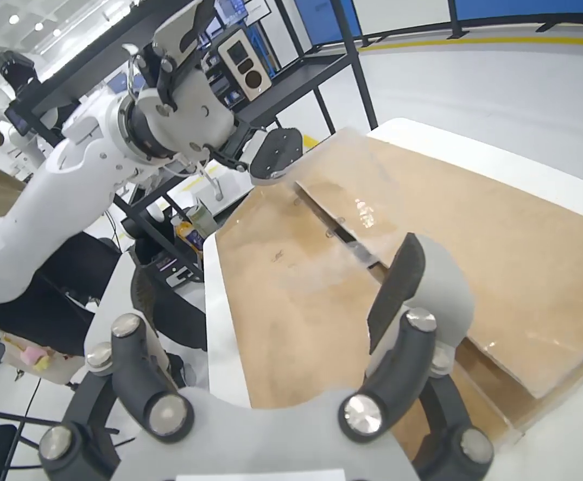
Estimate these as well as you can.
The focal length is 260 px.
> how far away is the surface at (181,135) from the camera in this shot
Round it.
Approx. 22 cm
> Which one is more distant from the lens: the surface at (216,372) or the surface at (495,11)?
The surface at (495,11)
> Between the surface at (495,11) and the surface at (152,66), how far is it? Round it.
Approx. 278 cm
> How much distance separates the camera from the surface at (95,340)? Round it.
Approx. 8 cm
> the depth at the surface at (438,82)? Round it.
Approx. 174 cm
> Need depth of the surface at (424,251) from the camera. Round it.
Approx. 9 cm
